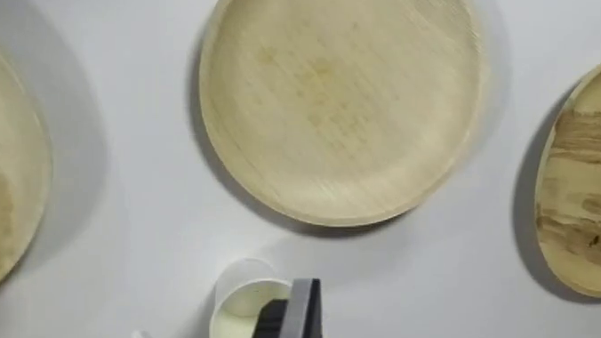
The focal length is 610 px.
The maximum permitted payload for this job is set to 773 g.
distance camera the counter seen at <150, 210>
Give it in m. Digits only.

0.51

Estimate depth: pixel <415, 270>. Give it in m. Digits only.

0.57

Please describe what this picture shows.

The picture shows an overhead view of a pale surface holding three wood-toned plates, two of them cut off by the frame, with a white cup-like object and a dark gripper at the bottom edge.

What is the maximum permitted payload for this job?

The maximum permitted payload is 773 g.

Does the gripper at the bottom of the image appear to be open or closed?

It appears closed.

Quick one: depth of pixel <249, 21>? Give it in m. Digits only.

0.49

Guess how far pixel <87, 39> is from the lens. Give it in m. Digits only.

0.48

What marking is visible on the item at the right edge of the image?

It bears irregular brown streaks and patches on a pale, wood-toned surface.

